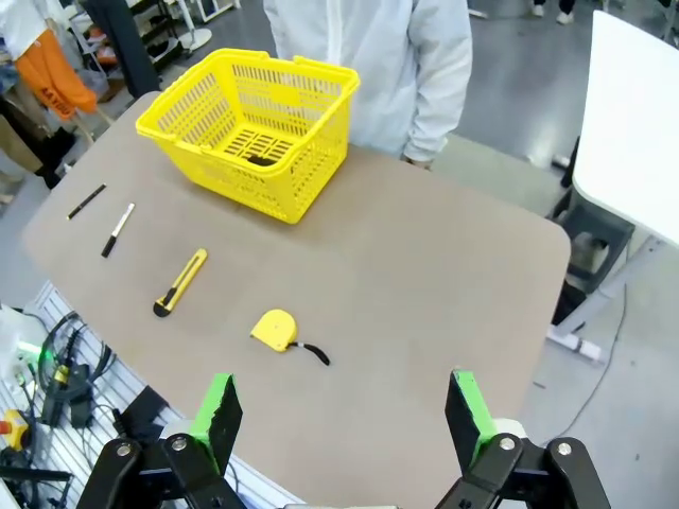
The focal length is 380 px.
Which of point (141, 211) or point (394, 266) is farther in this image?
point (141, 211)

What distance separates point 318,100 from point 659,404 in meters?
1.76

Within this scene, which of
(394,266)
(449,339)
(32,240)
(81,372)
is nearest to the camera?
(449,339)

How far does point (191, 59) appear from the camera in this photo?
264.0 centimetres

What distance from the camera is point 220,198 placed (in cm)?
73.6

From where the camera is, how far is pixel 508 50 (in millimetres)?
2346

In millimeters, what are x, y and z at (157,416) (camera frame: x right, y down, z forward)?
(-365, 304, 673)

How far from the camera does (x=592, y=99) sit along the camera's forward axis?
0.80 metres

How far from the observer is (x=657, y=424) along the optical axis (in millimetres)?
1134

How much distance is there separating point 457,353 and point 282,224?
372mm

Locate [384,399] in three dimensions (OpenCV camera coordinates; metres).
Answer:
(0.063, 0.191, 0.523)

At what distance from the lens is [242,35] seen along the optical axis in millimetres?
2743

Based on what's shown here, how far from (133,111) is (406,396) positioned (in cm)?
104.1

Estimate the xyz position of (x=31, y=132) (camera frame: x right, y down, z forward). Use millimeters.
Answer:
(-2092, -894, 1899)

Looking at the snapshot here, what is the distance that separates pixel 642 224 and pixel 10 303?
2.94 metres

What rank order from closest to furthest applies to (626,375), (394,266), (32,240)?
(394,266)
(32,240)
(626,375)

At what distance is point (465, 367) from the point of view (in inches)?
20.86

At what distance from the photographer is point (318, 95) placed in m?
0.65

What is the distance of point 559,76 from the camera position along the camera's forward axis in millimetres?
2173

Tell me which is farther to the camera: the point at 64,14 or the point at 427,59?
the point at 64,14

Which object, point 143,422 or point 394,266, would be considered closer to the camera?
point 394,266

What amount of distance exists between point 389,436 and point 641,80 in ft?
4.05

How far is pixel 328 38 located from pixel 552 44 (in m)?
2.75
